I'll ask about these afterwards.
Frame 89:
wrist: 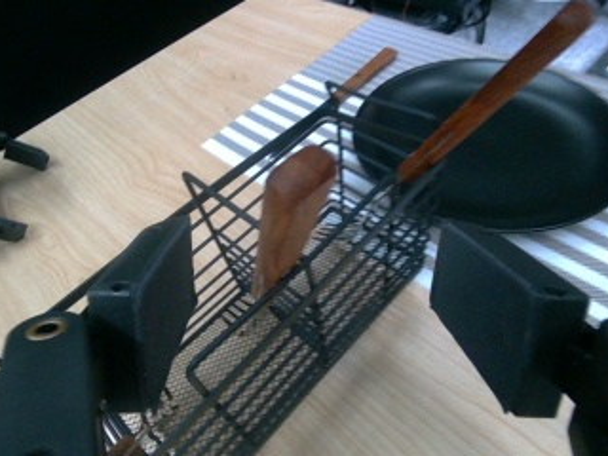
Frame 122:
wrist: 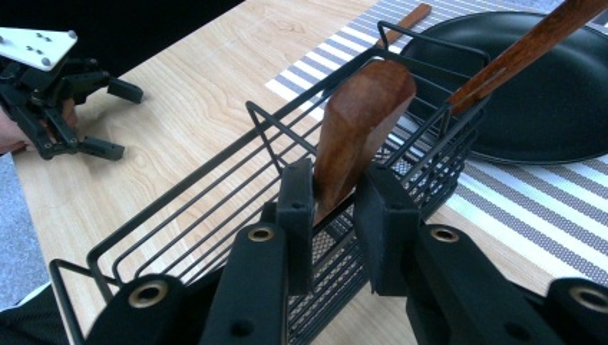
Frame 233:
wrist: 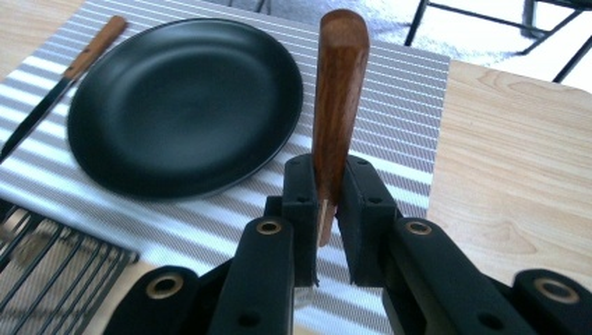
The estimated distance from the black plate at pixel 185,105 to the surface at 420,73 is 24.5 cm.
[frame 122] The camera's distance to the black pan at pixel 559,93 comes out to 29.4 cm.
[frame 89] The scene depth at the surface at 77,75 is 88.1 cm.
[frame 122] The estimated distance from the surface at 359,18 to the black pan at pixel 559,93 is 26.5 cm.
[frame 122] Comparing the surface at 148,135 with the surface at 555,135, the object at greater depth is the surface at 148,135.
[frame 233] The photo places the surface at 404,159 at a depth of 27.2 cm.
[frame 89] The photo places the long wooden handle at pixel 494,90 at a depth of 15.8 cm.
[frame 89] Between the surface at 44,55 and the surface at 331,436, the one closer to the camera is the surface at 331,436.
